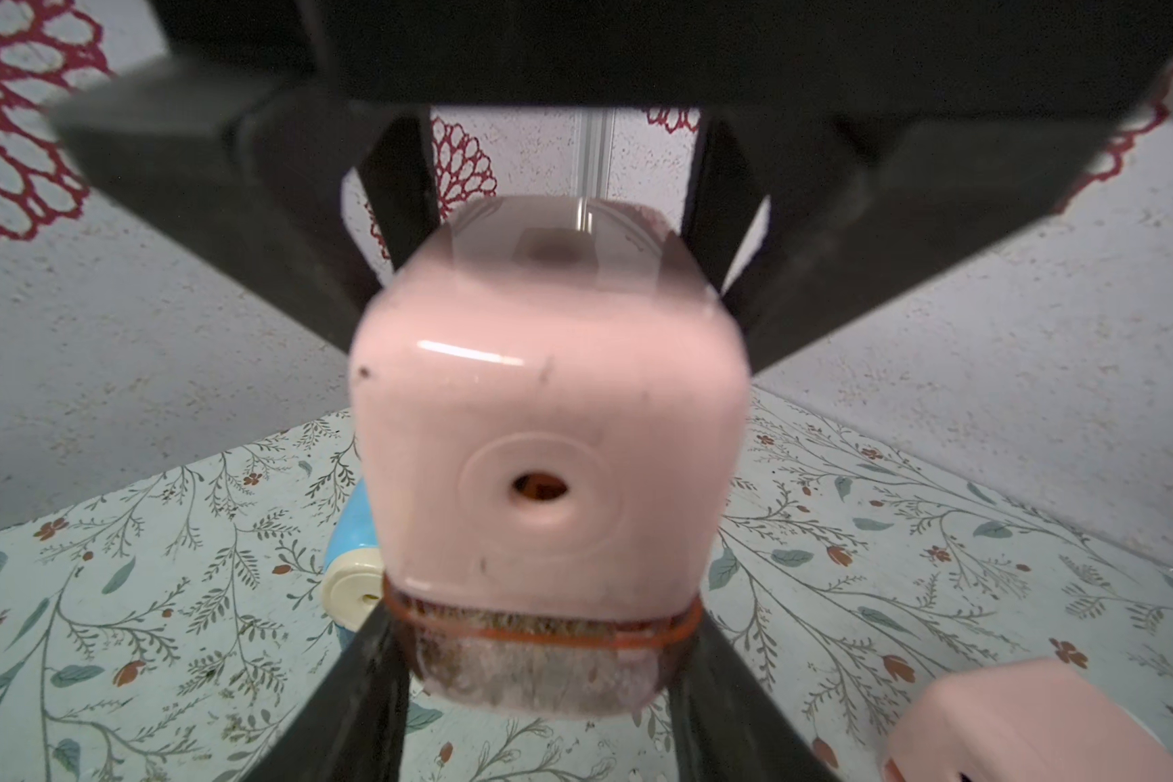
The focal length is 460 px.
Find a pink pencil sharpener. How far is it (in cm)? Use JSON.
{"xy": [551, 374], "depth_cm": 5.2}
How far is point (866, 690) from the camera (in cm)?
24.6
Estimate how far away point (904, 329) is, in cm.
44.1
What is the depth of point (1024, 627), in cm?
28.0
